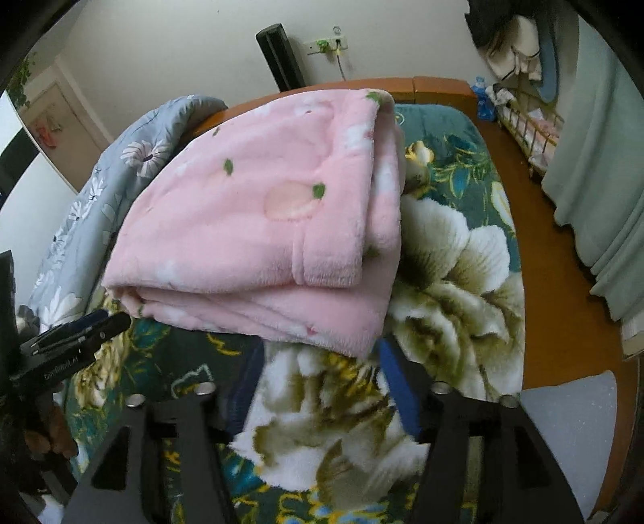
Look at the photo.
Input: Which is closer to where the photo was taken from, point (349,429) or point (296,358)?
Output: That's point (349,429).
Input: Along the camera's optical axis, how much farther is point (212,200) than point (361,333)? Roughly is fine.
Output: Roughly 1 inch farther from the camera.
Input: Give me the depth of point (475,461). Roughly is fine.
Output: 4 inches.
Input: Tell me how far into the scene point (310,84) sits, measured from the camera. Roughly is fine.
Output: Somewhere near 44 inches.
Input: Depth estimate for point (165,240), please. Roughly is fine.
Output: 7 inches from the camera.
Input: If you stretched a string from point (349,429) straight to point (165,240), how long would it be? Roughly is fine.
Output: Roughly 8 inches in a straight line.
